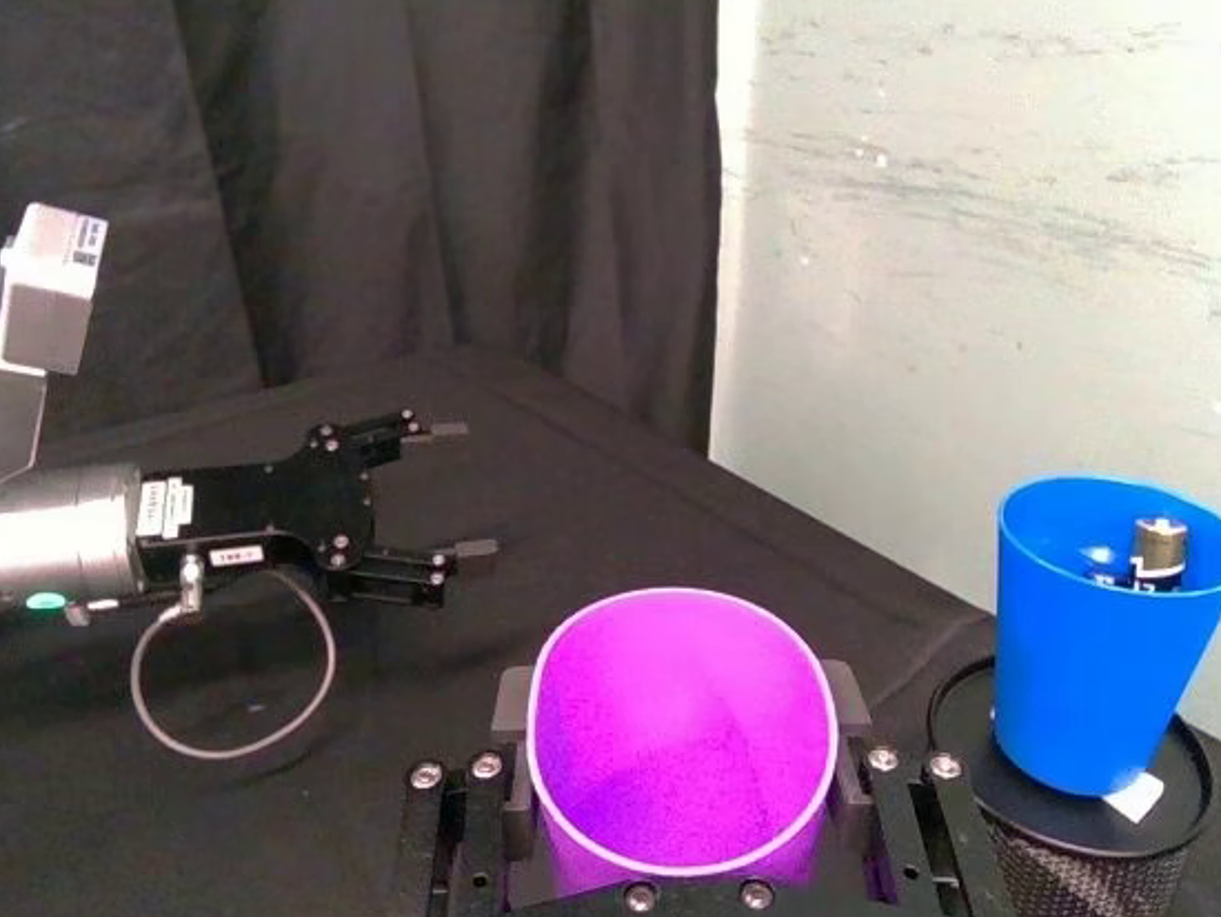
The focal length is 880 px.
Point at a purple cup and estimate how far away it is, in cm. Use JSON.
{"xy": [684, 733], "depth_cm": 17.1}
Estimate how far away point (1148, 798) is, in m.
0.263
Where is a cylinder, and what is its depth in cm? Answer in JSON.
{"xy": [38, 533], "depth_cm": 34.5}
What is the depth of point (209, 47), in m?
0.694
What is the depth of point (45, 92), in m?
0.647
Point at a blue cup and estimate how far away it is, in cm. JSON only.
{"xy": [1097, 658], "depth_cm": 23.4}
